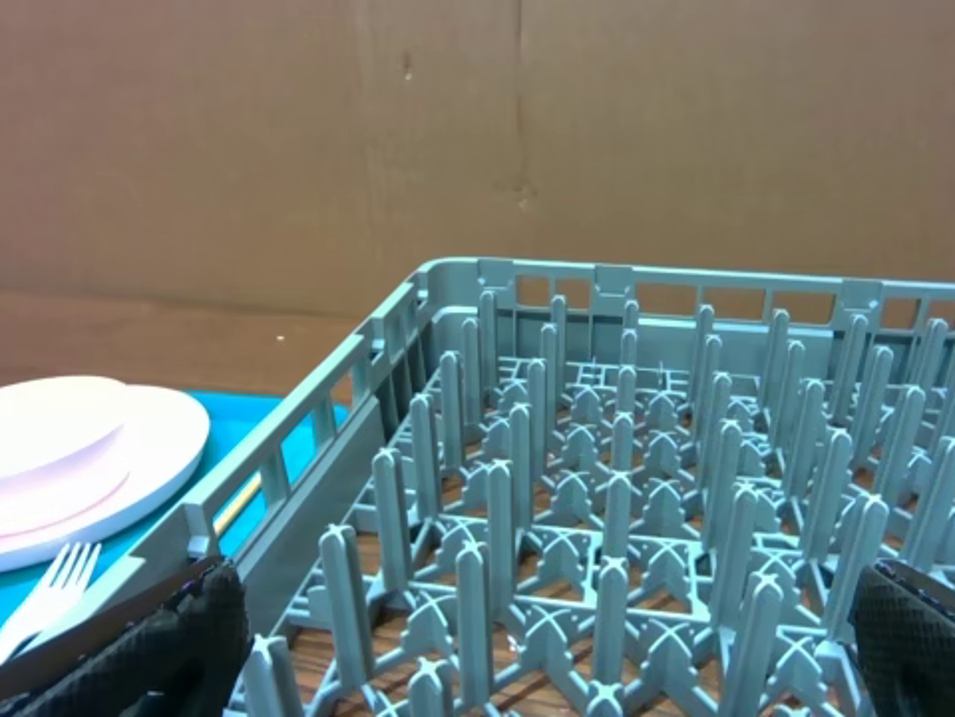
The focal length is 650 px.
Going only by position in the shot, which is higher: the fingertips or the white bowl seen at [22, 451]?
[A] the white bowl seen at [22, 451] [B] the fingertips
[A]
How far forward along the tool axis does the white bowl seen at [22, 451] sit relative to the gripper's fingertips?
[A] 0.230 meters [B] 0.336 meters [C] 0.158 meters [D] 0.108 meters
[A]
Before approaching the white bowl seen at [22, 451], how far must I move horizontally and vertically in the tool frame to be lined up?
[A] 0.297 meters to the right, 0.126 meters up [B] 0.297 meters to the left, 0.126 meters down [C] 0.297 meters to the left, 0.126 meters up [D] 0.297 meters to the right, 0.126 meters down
[B]
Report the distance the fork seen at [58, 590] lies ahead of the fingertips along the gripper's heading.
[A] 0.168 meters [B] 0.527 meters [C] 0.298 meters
[A]
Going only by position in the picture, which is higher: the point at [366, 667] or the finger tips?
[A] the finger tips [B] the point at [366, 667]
[A]
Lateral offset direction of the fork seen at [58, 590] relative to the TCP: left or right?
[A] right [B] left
[B]
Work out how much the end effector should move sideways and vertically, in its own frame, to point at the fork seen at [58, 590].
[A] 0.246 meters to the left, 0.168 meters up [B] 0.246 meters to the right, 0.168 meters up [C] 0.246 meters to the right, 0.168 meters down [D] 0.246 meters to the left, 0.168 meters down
[D]
